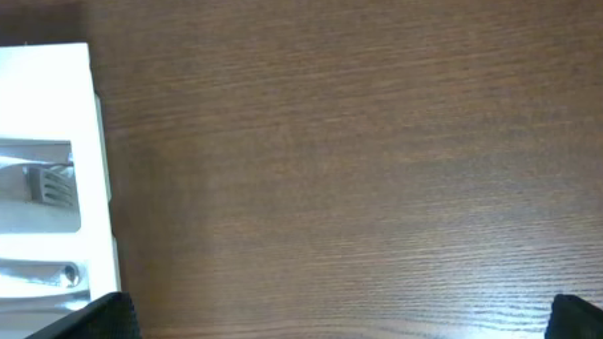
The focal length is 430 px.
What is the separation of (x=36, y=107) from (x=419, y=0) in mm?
277

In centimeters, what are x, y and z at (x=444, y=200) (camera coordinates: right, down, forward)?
(10.0, 2.1, 29.5)

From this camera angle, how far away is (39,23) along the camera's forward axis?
31.6 cm

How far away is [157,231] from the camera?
32.8 cm

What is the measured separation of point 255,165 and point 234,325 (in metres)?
0.123

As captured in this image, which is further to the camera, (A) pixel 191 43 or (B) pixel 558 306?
(A) pixel 191 43

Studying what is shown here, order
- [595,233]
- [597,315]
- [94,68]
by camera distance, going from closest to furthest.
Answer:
[597,315], [595,233], [94,68]

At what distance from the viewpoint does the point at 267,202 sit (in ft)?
1.026

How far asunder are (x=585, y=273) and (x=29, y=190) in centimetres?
40.4

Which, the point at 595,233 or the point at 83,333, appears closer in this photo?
the point at 83,333

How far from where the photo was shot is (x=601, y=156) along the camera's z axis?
27.5 centimetres

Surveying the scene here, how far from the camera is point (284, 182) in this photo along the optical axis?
1.013 ft

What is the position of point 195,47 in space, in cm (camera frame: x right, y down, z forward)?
(-7.2, -8.5, 30.3)

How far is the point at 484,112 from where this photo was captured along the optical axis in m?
0.282

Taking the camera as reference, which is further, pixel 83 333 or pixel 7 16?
pixel 7 16

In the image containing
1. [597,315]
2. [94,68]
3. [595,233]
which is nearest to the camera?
[597,315]

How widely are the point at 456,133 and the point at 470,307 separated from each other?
126mm

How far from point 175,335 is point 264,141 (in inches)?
6.49

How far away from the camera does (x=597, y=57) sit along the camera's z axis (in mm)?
266

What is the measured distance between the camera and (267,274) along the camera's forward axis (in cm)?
32.1

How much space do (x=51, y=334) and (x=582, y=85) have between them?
12.25 inches

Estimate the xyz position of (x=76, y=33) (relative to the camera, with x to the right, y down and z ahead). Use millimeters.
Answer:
(-158, -96, 314)

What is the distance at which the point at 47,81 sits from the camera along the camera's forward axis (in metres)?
0.269
